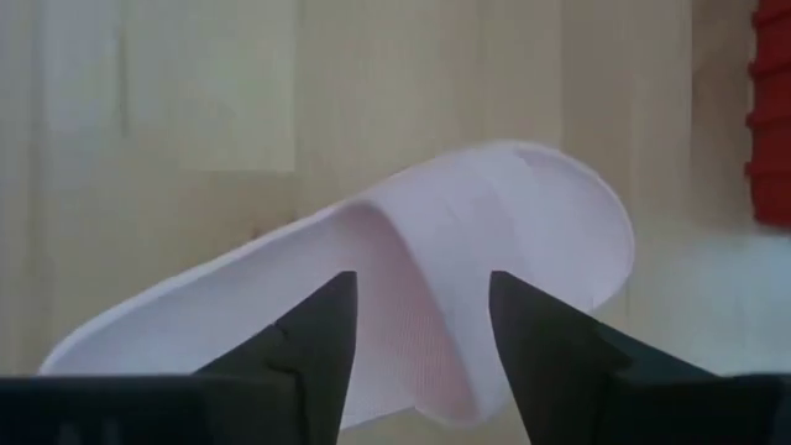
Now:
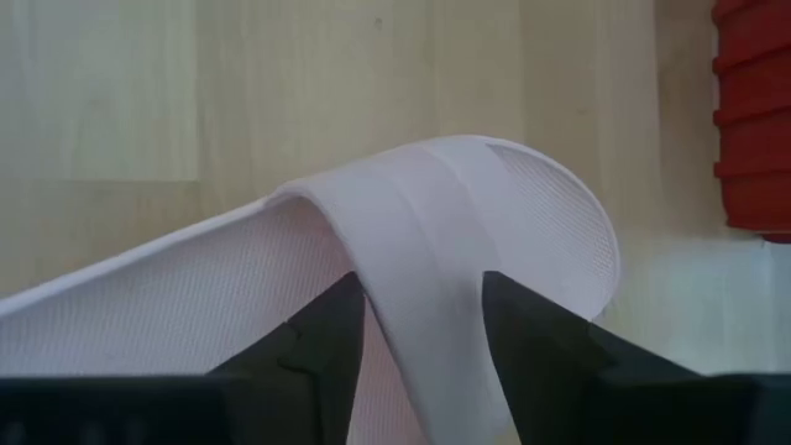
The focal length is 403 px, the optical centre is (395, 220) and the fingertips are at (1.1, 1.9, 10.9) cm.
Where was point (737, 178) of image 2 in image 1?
[766, 177]
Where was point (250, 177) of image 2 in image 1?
[335, 170]
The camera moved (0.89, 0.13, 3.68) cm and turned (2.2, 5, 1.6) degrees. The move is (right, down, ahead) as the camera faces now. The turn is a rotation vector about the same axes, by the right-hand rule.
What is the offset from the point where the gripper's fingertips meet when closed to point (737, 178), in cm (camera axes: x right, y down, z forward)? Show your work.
Same point in image 1: (766, 177)
Lens distortion: small
With the camera's turn undone = (766, 177) rotated by (-2.2, -5, -1.6) degrees = (704, 186)
Disparity in x = 704 - 737 = -33 px
Pixels from centre = 704 - 395 = 309 px
Depth = (focal length * move right - pixels from centre * move ahead) / disparity = (403 * 0.89 - 309 * 3.68) / (-33) = (358.67 - 1137.12) / (-33) = -778.45 / (-33) = 23.6 cm
Right of the camera ~ 20.2 cm
Down from the camera ~ -2.5 cm
From the fingertips = (right, down, depth) - fingertips = (20.2, -2.5, 23.6) - (1.1, 1.9, 10.9) = (19.1, -4.4, 12.7) cm
Between the fingers? no
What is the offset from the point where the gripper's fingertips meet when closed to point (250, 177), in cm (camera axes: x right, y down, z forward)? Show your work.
Same point in image 1: (335, 170)
Lens distortion: small
With the camera's turn undone = (335, 170) rotated by (-2.2, -5, -1.6) degrees = (298, 187)
Disparity in x = 298 - 250 = 48 px
Pixels from centre = 298 - 395 = -97 px
Depth = (focal length * move right - pixels from centre * move ahead) / disparity = (403 * 0.89 - (-97) * 3.68) / 48 = (358.67 - (-356.96)) / 48 = 715.63 / 48 = 14.9 cm
Right of the camera = (x - centre x) * depth / focal length = (250 - 395) * 14.9 / 403 = -5.4 cm
Down from the camera = (y - centre y) * depth / focal length = (177 - 220) * 14.9 / 403 = -1.6 cm
From the fingertips = (right, down, depth) - fingertips = (-5.4, -1.6, 14.9) - (1.1, 1.9, 10.9) = (-6.5, -3.5, 4.0) cm
Between the fingers? no
